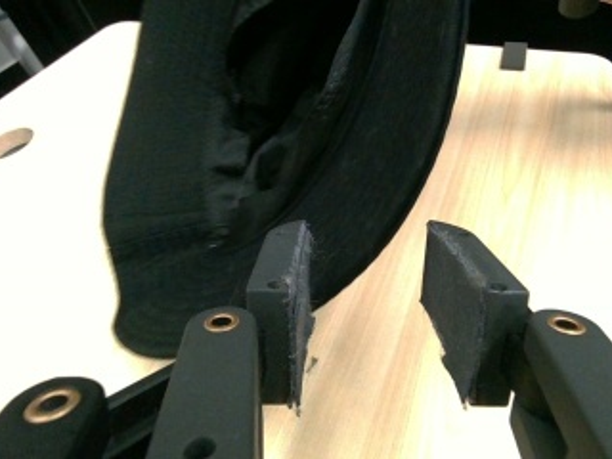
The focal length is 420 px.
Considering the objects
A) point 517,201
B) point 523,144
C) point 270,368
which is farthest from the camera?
point 523,144

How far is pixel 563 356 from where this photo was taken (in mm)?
58

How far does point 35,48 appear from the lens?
147.1 centimetres

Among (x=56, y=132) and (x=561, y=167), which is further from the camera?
(x=56, y=132)

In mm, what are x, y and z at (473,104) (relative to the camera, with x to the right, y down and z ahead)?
(141, -106, 341)

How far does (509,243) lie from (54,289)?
0.961 feet

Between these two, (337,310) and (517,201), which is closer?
(337,310)

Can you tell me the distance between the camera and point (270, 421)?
0.676ft

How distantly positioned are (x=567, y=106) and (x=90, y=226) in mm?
381

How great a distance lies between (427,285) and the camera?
0.345ft

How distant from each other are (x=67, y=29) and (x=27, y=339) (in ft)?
5.533

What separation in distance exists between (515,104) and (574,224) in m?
0.130

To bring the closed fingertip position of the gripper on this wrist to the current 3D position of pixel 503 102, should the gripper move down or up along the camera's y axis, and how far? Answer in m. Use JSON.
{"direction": "up", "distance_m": 0.114}

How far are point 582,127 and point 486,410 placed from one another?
0.236 m

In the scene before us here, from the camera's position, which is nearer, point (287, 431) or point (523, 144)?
point (287, 431)

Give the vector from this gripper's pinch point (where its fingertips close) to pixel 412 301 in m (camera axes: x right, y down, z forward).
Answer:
(0.045, 0.034, 0.123)

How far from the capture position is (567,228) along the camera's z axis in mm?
249

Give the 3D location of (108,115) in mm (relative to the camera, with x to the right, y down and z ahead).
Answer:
(-192, -111, 416)

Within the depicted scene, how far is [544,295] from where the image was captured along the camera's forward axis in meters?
0.224

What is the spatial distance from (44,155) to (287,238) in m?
0.376

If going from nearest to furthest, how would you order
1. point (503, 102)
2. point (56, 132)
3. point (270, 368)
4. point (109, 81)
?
point (270, 368) < point (503, 102) < point (56, 132) < point (109, 81)

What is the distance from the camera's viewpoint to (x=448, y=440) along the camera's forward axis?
188mm

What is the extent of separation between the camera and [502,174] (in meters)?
0.285

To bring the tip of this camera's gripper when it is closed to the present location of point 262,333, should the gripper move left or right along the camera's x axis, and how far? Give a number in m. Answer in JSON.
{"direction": "left", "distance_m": 0.024}

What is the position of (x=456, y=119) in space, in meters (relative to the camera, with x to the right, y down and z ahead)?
(0.123, -0.090, 0.333)

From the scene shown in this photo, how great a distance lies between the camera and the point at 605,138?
0.293 m

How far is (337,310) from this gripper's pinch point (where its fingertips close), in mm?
132
